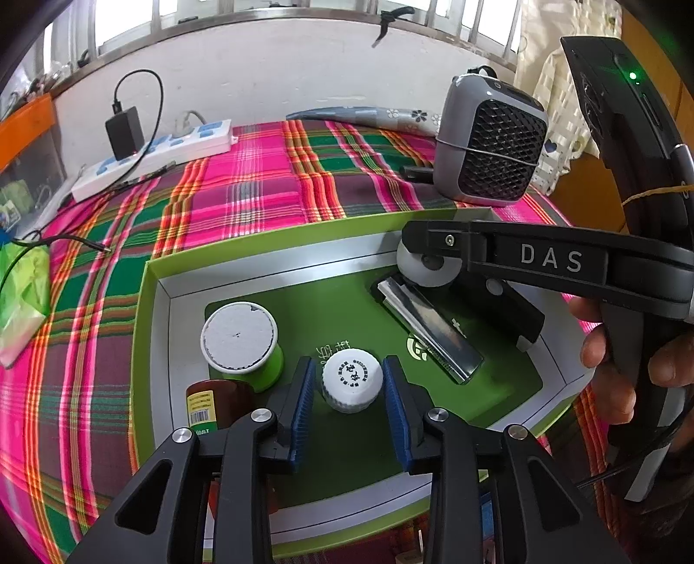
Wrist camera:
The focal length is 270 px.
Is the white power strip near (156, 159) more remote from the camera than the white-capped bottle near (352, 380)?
Yes.
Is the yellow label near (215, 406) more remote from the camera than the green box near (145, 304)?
No.
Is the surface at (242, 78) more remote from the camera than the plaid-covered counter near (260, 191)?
Yes.
